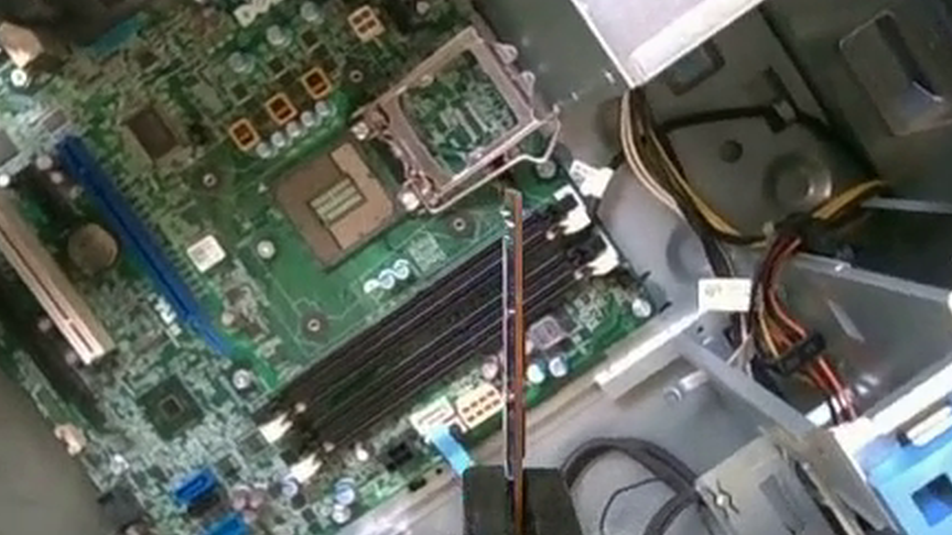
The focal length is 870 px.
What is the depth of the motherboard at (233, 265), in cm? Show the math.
Physical size ≈ 24.8 cm
Opposite edges: (35, 401), (519, 71)
Size in pixels = √((519 − 35)² + (401 − 71)²) = 586 px
Depth = focal length × physical size / size in pixels = 870 × 24.8 / 586 = 36.8 cm
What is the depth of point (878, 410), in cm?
22.7
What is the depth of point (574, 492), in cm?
39.6
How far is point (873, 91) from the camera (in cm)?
22.6
